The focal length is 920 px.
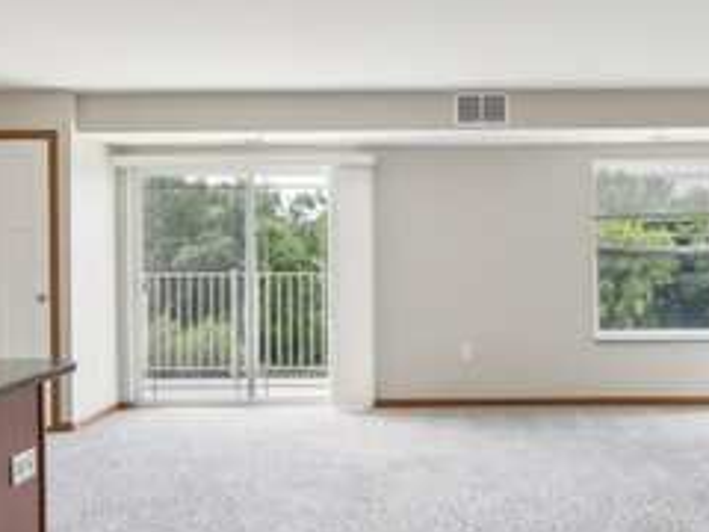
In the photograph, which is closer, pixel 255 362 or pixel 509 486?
pixel 509 486

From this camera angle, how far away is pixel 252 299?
7111 mm

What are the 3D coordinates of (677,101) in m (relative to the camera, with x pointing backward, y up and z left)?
(-6.07, 1.11, -2.19)

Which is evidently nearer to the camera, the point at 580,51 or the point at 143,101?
the point at 580,51

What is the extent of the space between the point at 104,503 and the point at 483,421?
9.20ft

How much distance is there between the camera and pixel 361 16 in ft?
14.1

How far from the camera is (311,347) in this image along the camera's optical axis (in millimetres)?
7258

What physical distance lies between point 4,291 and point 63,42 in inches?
81.4

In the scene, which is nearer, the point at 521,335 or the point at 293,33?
the point at 293,33

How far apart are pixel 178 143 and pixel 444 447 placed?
3.01m

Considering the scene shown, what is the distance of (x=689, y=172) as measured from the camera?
6900mm

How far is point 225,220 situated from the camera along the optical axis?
281 inches

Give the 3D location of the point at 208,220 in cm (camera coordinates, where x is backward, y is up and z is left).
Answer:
(-714, 35, 109)

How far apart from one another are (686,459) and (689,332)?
201 centimetres

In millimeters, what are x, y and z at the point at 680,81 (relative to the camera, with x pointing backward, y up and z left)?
(-5803, 1191, -2115)

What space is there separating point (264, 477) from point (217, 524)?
87 cm

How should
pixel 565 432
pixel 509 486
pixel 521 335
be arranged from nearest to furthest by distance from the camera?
pixel 509 486 < pixel 565 432 < pixel 521 335

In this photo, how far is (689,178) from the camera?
6908 millimetres

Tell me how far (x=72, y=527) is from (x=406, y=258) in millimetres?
3496

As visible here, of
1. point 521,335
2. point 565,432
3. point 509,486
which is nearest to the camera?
point 509,486

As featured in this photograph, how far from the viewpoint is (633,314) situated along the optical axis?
22.8ft

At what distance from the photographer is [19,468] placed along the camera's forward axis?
2293 mm

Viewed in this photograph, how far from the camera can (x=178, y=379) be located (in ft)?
23.9
